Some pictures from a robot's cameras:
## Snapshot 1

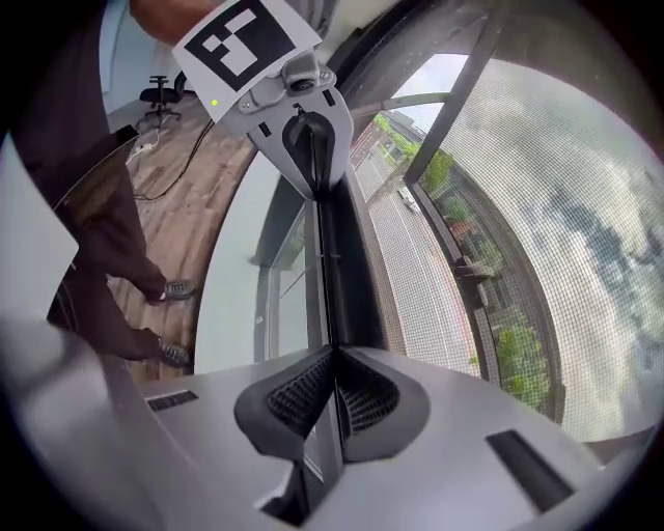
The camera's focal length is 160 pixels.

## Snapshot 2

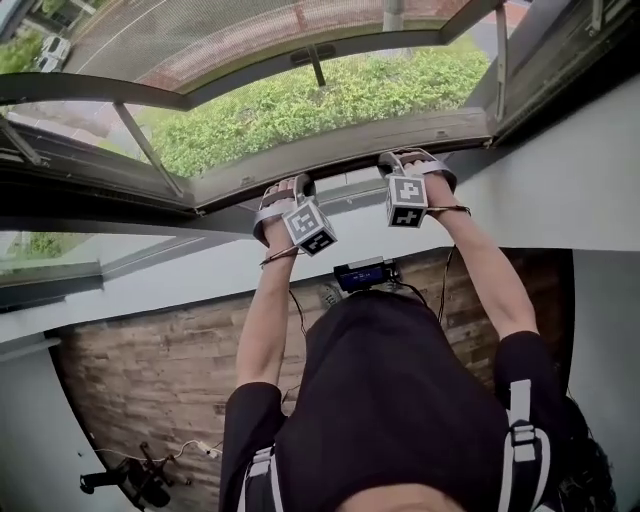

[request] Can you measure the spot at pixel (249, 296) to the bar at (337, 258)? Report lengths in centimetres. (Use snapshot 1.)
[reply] 93.1
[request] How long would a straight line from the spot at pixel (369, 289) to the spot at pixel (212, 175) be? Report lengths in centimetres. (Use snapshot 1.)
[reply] 183.5
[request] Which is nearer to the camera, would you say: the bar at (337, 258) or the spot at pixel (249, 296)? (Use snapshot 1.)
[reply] bar at (337, 258)
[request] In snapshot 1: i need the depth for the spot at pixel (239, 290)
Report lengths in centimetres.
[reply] 86.8
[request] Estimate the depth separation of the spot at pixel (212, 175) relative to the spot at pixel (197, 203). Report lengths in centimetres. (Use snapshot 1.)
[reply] 15.6
